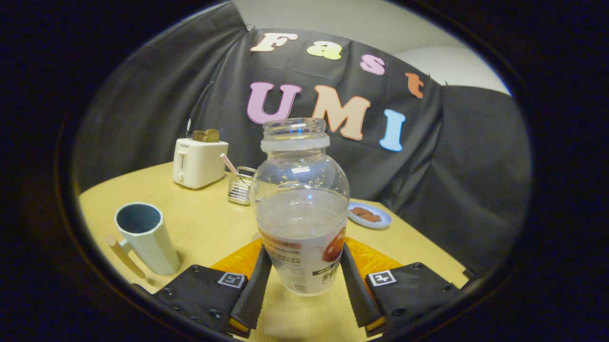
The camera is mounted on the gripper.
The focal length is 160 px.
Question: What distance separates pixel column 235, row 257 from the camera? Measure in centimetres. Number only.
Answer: 9.3

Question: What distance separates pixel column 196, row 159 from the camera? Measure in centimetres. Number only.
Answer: 36.6

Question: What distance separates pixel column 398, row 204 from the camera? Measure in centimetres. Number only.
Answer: 84.9

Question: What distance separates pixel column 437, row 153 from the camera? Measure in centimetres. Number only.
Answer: 78.8

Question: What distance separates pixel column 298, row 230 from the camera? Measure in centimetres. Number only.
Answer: 8.1

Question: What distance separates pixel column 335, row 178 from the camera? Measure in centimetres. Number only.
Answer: 9.0

